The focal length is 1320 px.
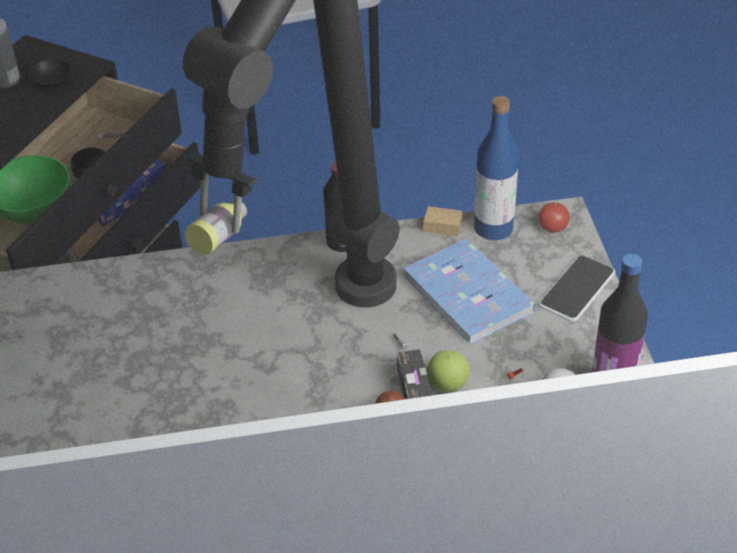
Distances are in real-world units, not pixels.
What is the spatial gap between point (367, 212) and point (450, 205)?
4.909ft

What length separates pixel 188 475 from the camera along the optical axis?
1.659 m

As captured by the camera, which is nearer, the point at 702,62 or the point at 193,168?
the point at 193,168

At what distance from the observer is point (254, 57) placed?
1.819m

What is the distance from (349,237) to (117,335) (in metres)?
0.455

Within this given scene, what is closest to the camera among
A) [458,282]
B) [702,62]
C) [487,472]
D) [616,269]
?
[487,472]

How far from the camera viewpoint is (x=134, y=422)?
2.230 metres

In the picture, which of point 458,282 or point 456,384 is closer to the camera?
point 456,384

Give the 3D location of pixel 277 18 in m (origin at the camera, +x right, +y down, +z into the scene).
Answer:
(-0.127, -0.359, 1.842)

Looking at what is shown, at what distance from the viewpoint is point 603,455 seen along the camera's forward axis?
1.776 meters

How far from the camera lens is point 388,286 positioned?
2.400 metres

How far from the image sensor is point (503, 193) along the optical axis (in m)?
2.452

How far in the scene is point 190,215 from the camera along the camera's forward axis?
147.39 inches

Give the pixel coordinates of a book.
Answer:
(468, 291)

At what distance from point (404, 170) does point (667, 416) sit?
220.1 centimetres

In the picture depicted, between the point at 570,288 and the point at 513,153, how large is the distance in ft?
0.874

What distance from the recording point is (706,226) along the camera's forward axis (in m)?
3.660

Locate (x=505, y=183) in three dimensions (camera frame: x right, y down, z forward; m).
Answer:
(0.252, -0.170, 2.437)
